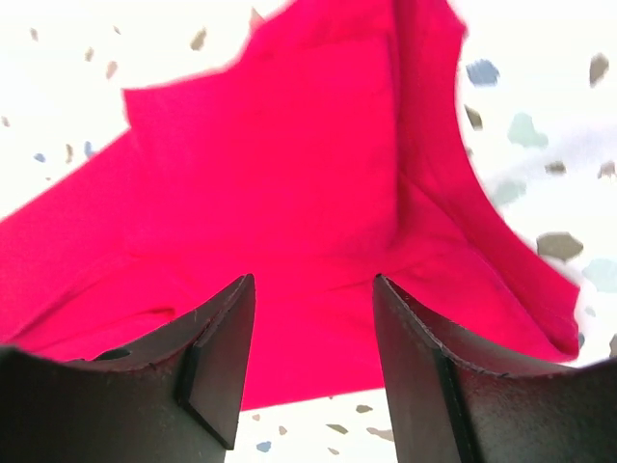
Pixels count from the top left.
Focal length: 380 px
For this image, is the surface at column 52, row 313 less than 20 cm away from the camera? nope
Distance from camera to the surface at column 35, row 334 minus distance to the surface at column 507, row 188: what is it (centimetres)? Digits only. 19.5
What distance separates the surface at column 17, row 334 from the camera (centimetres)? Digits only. 39.9
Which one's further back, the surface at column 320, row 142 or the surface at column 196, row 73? surface at column 196, row 73
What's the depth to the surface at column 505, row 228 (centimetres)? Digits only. 20.1
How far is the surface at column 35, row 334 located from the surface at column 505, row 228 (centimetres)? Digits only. 45.1
